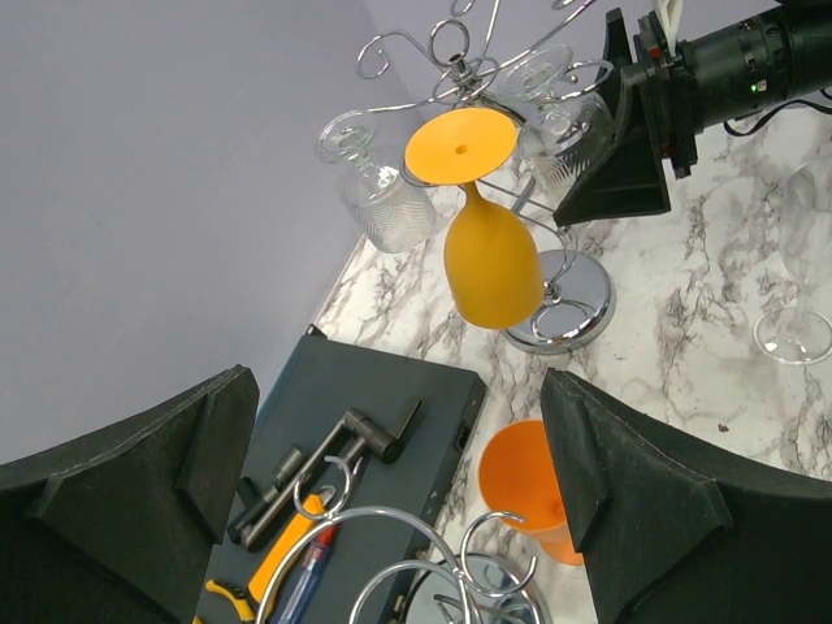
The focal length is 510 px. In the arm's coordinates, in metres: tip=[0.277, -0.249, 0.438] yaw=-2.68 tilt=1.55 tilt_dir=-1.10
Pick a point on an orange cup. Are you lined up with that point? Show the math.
Orange cup: pixel (518, 480)
Spot straight below the gripper: (609, 607)
Offset right in the picture: about -0.040 m
Offset up in the picture: about 0.083 m
Picture right, in the arm's axes = (cos(yaw), sin(yaw)) = (cos(-2.68), sin(-2.68)) = (-0.895, -0.445)
Picture up, in the arm's axes = (-sin(yaw), cos(yaw)) = (0.445, -0.895)
Move = offset right * picture right + offset up * picture up = -0.040 * (-0.895, -0.445) + 0.083 * (0.445, -0.895) = (0.073, -0.056) m
New position = tip + move = (0.277, -0.249) + (0.073, -0.056) = (0.350, -0.305) m
Length of the move = sqrt(0.073^2 + (-0.056)^2) = 0.092 m
Lined up (within 0.02 m)? 0.092 >= 0.02, so no
